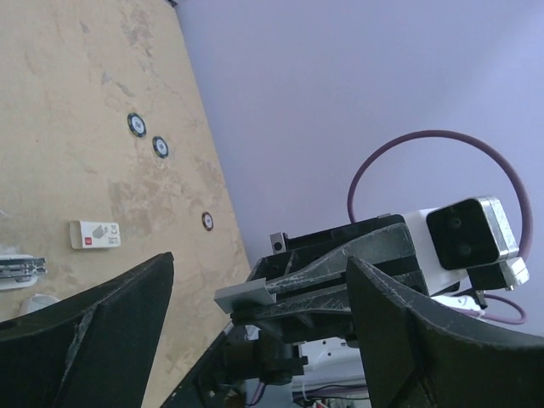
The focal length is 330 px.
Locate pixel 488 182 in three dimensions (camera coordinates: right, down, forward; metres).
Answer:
(0.455, -0.053, 0.708)

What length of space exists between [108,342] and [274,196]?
2.419 ft

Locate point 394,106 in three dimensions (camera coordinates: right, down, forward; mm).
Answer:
(261, -222, 733)

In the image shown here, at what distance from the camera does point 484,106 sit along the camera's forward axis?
0.690m

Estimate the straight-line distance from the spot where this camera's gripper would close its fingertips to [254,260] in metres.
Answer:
0.714

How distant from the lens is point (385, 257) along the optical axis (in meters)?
0.205

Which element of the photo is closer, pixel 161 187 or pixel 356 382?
pixel 161 187

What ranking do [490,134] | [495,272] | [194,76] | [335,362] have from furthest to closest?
1. [194,76]
2. [490,134]
3. [335,362]
4. [495,272]

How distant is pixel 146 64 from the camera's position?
1.966 ft

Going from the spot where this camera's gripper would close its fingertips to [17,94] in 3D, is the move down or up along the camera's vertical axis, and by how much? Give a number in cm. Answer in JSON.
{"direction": "up", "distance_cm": 14.1}

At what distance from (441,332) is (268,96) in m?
0.787

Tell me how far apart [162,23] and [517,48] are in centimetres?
73.3

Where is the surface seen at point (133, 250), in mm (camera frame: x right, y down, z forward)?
(-196, 59, 448)

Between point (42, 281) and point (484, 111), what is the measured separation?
2.657 feet

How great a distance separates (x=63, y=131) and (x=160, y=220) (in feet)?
0.615

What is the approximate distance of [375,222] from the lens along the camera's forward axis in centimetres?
22.6

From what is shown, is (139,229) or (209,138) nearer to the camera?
(139,229)

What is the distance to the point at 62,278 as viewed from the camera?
340 millimetres

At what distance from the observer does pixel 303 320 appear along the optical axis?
0.199m

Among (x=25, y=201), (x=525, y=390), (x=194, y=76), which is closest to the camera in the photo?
(x=525, y=390)

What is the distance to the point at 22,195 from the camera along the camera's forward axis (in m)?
0.321

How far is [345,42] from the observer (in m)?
0.742

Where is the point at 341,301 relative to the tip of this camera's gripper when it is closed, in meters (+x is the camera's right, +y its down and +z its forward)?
(0.044, 0.028, 0.036)

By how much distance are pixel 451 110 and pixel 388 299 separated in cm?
74.0

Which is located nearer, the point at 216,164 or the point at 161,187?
the point at 161,187

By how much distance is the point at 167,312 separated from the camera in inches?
19.08

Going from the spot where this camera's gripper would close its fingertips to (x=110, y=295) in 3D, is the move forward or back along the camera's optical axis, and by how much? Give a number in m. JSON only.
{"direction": "back", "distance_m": 0.056}
